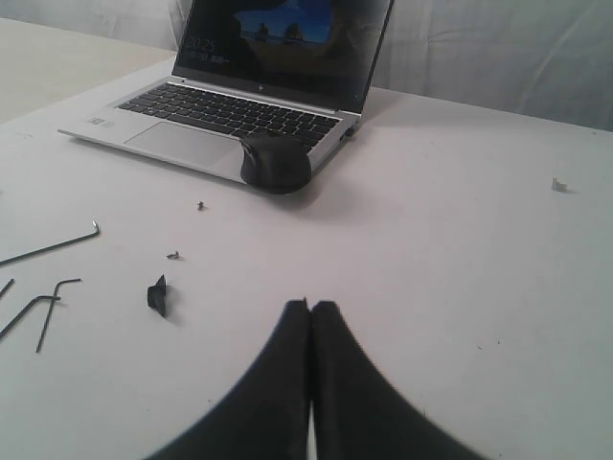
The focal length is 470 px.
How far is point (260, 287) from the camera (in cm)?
36.0
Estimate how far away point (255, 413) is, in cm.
7.0
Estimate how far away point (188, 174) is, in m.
0.49
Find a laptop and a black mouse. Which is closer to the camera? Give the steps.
Laptop: pixel (278, 66), depth ≈ 64.0 cm
Black mouse: pixel (275, 168), depth ≈ 44.0 cm
Depths: 44.0 < 64.0
Answer: black mouse
